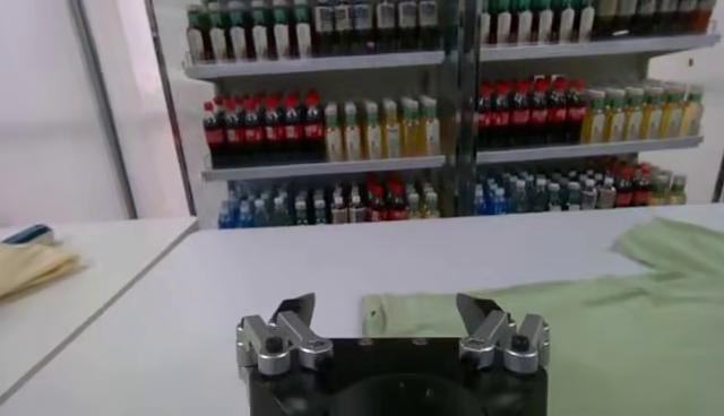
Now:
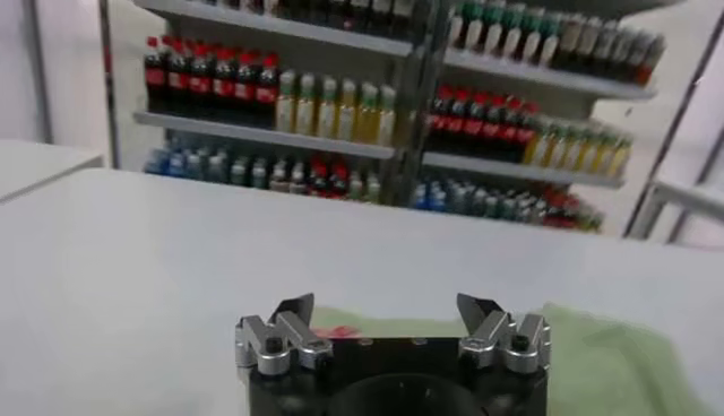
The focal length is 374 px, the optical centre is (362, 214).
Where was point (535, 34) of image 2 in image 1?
[569, 10]
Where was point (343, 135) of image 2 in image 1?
[392, 152]
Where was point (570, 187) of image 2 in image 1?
[639, 156]
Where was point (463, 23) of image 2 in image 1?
[491, 17]
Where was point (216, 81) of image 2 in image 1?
[268, 128]
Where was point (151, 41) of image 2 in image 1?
[207, 106]
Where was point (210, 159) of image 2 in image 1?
[274, 201]
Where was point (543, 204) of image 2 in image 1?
[611, 179]
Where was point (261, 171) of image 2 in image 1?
[321, 202]
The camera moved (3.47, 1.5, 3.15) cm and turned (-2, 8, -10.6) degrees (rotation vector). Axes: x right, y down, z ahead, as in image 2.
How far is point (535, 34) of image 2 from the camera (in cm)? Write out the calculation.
In image 1: (569, 10)
Lens distortion: small
Without the rotation = (569, 10) rotated by (2, -8, 10.6) degrees = (541, 43)
Shift in y = 43 - 34 = 9 px, too small to triangulate
Depth ≈ 132.3 cm
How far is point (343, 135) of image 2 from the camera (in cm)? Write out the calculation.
In image 1: (392, 152)
Lens distortion: small
Without the rotation = (392, 152) rotated by (2, -8, 10.6) degrees = (352, 141)
Shift in x = 352 - 343 = 9 px, too small to triangulate
Depth ≈ 135.4 cm
